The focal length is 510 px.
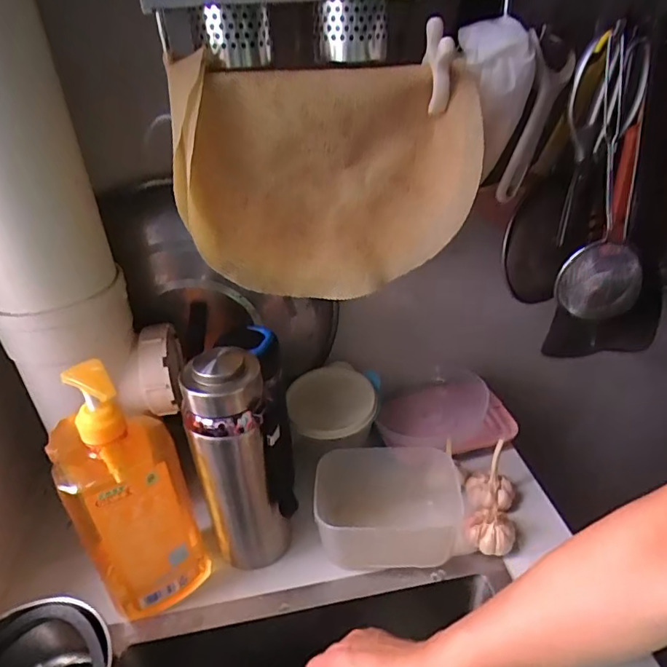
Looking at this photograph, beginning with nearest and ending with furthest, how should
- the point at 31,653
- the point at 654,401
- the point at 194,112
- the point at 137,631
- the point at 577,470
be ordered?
the point at 194,112 < the point at 31,653 < the point at 137,631 < the point at 654,401 < the point at 577,470

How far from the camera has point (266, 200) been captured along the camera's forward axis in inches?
16.98

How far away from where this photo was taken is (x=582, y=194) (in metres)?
0.53

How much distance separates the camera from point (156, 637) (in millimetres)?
470

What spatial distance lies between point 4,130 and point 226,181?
16.6 centimetres

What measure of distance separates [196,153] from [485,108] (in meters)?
0.24

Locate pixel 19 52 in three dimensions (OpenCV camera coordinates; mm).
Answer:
(-228, -204, 370)

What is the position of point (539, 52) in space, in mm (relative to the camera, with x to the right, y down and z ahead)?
(170, -231, 418)

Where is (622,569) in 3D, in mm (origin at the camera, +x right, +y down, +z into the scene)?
(185, 151, 326)

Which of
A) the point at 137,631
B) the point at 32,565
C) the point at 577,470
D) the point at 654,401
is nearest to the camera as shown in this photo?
the point at 137,631

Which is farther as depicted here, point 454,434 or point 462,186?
point 454,434

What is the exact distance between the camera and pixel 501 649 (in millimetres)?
353

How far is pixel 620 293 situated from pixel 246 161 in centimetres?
37.4

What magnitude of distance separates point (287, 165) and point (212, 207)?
7.1 centimetres

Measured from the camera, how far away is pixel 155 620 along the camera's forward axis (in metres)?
0.48

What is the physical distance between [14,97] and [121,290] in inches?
6.91

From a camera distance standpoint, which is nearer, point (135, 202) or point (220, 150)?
point (220, 150)

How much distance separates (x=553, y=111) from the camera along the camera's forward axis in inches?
18.15

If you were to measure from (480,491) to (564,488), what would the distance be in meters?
0.53

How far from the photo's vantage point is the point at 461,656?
36.4 centimetres

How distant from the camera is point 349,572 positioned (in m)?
0.52

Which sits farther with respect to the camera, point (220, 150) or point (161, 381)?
point (161, 381)

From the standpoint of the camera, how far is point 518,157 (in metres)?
0.47
